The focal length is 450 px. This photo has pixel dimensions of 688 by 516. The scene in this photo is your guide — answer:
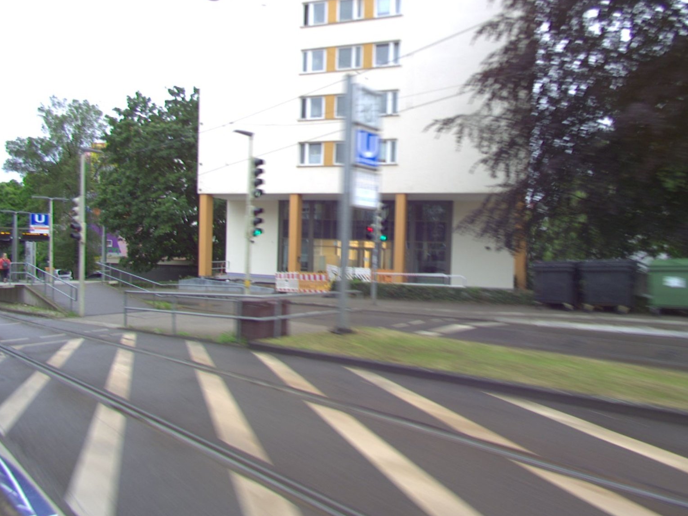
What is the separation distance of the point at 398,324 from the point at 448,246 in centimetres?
1570

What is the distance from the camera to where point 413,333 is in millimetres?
10278

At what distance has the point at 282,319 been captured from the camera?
8.54 meters

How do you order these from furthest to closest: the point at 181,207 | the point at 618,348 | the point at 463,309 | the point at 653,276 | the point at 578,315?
the point at 181,207 > the point at 463,309 > the point at 578,315 > the point at 653,276 > the point at 618,348

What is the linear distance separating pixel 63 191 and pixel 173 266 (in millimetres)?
12084

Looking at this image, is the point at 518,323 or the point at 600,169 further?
the point at 600,169

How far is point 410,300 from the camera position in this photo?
676 inches

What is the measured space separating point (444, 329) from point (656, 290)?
543 cm

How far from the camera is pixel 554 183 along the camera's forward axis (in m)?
13.1

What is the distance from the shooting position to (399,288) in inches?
692

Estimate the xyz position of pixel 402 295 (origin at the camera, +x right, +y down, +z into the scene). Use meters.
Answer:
(2.32, 1.43, 17.45)

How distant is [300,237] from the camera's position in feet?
90.0

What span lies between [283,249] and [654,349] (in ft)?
81.3

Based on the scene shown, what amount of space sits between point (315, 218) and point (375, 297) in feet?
47.8

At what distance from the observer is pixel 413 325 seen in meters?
11.8

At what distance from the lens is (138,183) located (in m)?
37.1

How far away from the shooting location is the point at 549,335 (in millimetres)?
9805

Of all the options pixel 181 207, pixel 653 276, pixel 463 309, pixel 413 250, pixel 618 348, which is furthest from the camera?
pixel 181 207

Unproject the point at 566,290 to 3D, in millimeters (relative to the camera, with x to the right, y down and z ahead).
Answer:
(6285, 905, 12346)

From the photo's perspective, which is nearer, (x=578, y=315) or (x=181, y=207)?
(x=578, y=315)

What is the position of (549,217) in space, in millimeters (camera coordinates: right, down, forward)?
(6783, -1310, 14397)

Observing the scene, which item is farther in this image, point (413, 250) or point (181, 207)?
point (181, 207)

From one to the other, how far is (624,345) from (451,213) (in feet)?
62.2
